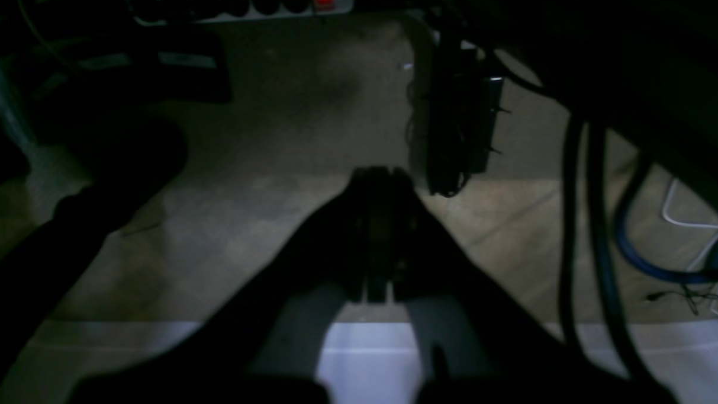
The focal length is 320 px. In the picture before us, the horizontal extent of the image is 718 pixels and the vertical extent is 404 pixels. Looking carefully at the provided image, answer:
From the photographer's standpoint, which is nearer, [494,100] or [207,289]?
[494,100]

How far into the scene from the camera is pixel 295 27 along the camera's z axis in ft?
1.66

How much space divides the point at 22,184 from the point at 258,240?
504 millimetres

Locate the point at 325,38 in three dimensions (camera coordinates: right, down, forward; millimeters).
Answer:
(-52, -256, 511)

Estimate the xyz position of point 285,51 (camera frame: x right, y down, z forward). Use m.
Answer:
(-0.118, -0.241, 0.527)

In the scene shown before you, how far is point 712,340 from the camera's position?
87.9 cm

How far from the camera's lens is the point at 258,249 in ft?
2.58

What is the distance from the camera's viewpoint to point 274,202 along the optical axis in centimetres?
70.3

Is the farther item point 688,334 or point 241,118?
point 688,334

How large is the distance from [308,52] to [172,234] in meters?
0.54

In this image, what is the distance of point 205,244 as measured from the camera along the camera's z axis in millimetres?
786

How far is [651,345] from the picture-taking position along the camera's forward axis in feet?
2.89

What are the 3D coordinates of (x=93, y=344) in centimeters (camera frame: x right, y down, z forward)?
(-70.0, 37.6, 85.9)

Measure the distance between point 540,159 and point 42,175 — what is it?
3.365ft

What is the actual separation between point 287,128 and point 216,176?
19.2 centimetres

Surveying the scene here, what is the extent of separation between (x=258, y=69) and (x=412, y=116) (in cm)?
27.3

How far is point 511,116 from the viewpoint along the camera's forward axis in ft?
1.90

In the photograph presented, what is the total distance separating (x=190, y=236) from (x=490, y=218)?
2.287 feet

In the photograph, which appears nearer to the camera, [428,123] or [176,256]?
[428,123]

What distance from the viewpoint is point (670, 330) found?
0.91 m

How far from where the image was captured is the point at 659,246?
0.76 metres
